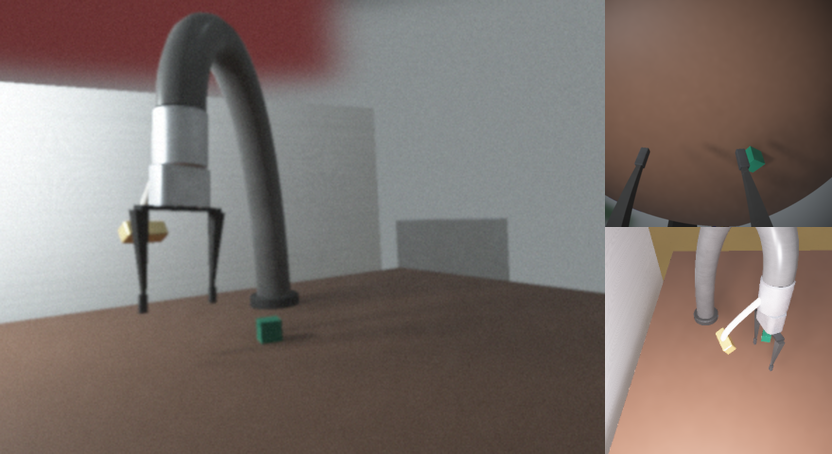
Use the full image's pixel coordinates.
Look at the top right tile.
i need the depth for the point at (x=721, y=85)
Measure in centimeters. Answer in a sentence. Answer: The depth of the point at (x=721, y=85) is 14.3 cm.
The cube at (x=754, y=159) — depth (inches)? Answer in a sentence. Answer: In this image, the depth of the cube at (x=754, y=159) is roughly 6.9 in.
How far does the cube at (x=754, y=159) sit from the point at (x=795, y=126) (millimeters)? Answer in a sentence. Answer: The direct distance between the point at (x=795, y=126) and the cube at (x=754, y=159) works out to 87 mm.
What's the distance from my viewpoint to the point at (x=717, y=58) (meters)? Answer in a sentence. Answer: The point at (x=717, y=58) is at a depth of 0.126 m.
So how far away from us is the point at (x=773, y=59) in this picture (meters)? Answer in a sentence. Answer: Measured from the camera, the point at (x=773, y=59) is 0.128 m away.
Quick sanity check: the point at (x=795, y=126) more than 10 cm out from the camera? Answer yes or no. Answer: yes
